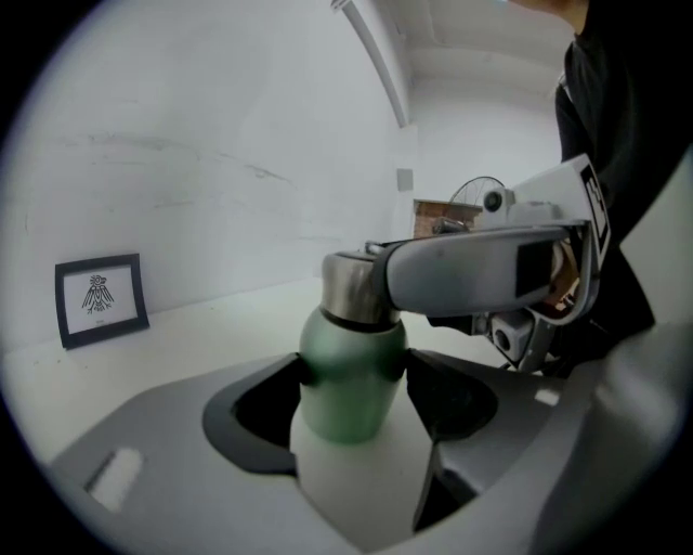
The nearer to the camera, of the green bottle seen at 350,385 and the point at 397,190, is the green bottle seen at 350,385.
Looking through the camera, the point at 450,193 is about 121 cm away.
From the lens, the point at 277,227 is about 40 cm away.
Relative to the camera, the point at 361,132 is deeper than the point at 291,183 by 24 cm.
